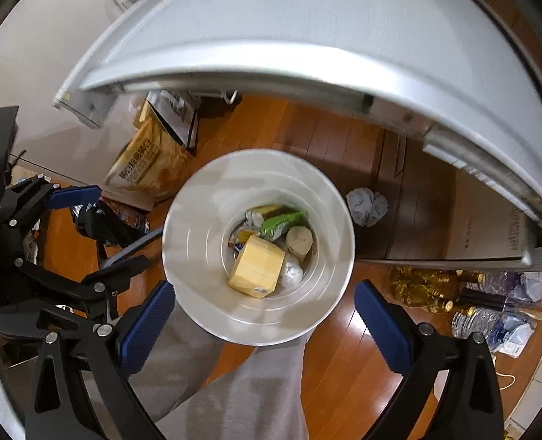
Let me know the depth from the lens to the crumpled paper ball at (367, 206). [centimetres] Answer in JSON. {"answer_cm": 71.4}
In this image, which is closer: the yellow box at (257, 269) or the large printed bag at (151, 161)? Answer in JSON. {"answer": "yellow box"}
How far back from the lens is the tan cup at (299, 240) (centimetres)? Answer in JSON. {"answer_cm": 43.6}
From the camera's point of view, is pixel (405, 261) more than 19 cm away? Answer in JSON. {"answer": true}
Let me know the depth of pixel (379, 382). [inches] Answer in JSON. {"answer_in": 25.0}
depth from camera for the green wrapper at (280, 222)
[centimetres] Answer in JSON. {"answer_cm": 43.2}
